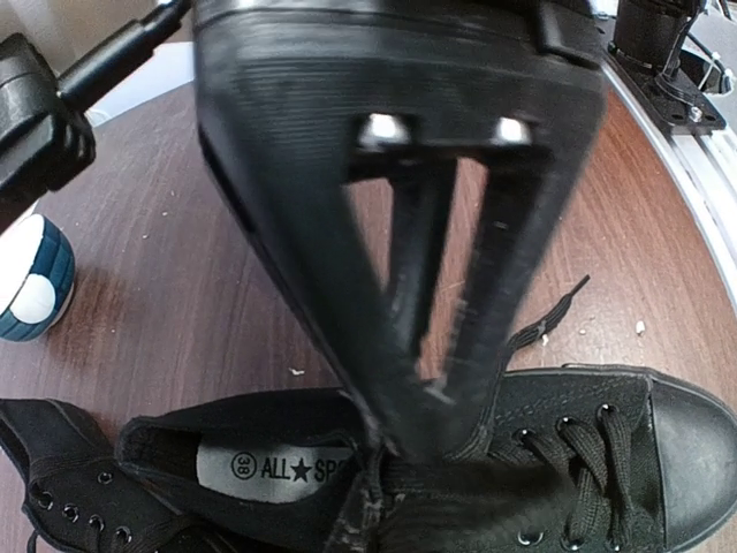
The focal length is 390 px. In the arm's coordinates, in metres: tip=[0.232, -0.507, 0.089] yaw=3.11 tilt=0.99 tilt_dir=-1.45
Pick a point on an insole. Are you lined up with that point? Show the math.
Insole: pixel (272, 472)
Spot straight below the gripper: (391, 489)
Gap right in the image ≈ -0.062 m
Gap up in the image ≈ 0.006 m
Image right, in the arm's axes = (cos(yaw), sin(yaw)) = (cos(3.11), sin(3.11)) = (-1.000, 0.032)
Image up, in the arm's axes = (-sin(yaw), cos(yaw)) = (-0.032, -1.000)
Move = gap right × image right + gap up × image up = -0.062 × (-1.000, 0.032) + 0.006 × (-0.032, -1.000) = (0.062, -0.008) m
Goal = tip + move = (0.232, -0.507) + (0.062, -0.008) = (0.294, -0.515) m
Distance to move = √(0.062² + (-0.008)²) = 0.063 m
Lined up (within 0.02 m)? 0.063 ≥ 0.02, so no
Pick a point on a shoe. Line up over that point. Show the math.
Shoe: pixel (83, 506)
Spot straight below the gripper: (391, 489)
Gap right in the image ≈ -0.152 m
Gap up in the image ≈ -0.028 m
Image right, in the arm's axes = (cos(yaw), sin(yaw)) = (cos(3.11), sin(3.11)) = (-1.000, 0.032)
Image up, in the arm's axes = (-sin(yaw), cos(yaw)) = (-0.032, -1.000)
Move = gap right × image right + gap up × image up = -0.152 × (-1.000, 0.032) + (-0.028) × (-0.032, -1.000) = (0.153, 0.023) m
Goal = tip + move = (0.232, -0.507) + (0.153, 0.023) = (0.385, -0.484) m
Distance to move = √(0.153² + 0.023²) = 0.155 m
Lined up to begin with (within 0.02 m)? 0.155 ≥ 0.02, so no
